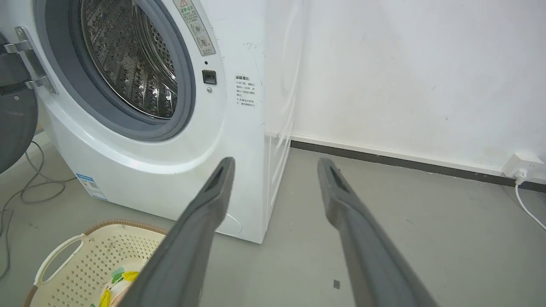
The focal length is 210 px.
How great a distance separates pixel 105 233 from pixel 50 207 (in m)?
0.423

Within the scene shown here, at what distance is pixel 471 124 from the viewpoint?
2.428 ft

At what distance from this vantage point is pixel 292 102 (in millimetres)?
729

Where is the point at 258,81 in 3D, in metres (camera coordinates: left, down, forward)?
(0.020, -0.104, 0.308)

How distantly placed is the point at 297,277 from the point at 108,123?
60.8 cm

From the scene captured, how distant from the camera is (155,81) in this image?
2.053 feet

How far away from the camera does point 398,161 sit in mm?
893

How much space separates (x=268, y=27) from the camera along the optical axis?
275 millimetres

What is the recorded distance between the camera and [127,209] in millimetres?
696

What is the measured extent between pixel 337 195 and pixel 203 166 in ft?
1.317

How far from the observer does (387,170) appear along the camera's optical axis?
895 mm

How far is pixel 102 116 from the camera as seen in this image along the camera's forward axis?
1.551 ft

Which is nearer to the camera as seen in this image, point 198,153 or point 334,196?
point 334,196

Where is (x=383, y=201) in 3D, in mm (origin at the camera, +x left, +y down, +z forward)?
(-412, 183, 766)

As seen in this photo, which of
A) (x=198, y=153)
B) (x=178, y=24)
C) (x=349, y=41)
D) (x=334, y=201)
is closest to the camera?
(x=334, y=201)

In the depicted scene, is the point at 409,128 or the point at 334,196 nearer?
the point at 334,196

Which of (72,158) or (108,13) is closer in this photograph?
(108,13)

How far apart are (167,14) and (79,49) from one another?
320mm

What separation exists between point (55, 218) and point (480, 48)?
1.468 meters

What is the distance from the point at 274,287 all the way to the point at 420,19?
2.858 feet

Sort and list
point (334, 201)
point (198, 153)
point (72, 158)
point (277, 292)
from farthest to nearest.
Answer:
point (72, 158) → point (277, 292) → point (198, 153) → point (334, 201)

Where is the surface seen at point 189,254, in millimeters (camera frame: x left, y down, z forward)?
(25, 31, 64)

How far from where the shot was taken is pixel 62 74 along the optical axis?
42.5 centimetres
